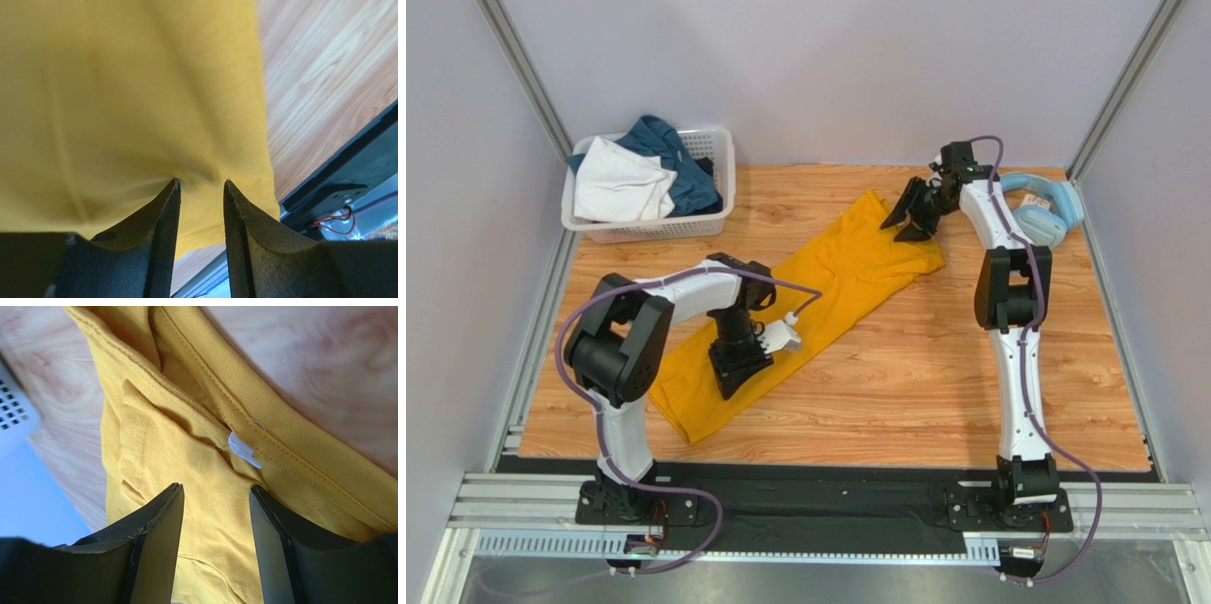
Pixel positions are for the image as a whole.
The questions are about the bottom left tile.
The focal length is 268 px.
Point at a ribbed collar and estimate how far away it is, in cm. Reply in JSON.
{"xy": [304, 449], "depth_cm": 10.9}
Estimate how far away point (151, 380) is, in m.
0.137
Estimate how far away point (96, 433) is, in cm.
28.1
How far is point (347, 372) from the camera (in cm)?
8.4
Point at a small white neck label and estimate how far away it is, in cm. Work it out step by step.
Pixel: (243, 449)
Edges: (228, 437), (261, 467)
Span in the image = √((261 - 228)² + (467 - 437)²) = 45 px
True span ≈ 2.1 cm
Distance = focal length · true span / span in the image = 268 · 2.1 / 45 = 12.5 cm
